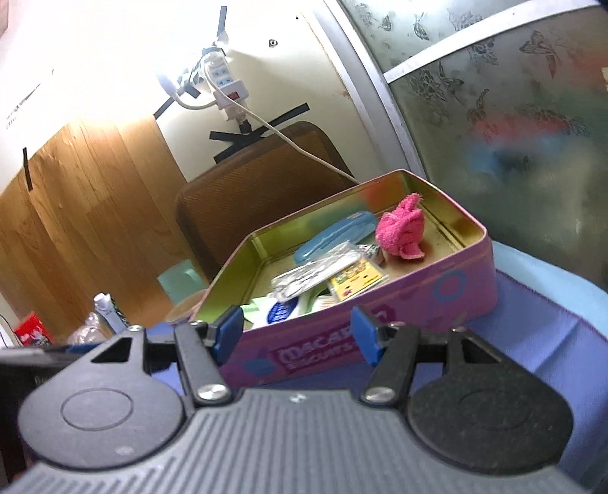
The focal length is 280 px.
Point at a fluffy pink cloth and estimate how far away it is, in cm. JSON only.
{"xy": [399, 228], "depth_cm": 30.6}
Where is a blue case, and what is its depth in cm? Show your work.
Position in the image: (355, 227)
Opposite edges: (294, 258), (375, 217)
Size in pixels = sqrt((375 - 294)^2 + (258 - 217)^2) = 91 px
Physical size: about 13.8 cm
Distance from the camera = focal length * physical size / size in pixels = 280 * 13.8 / 91 = 42.5 cm
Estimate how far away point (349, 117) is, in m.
0.580
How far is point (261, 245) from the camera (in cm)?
51.9
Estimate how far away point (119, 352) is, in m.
0.073
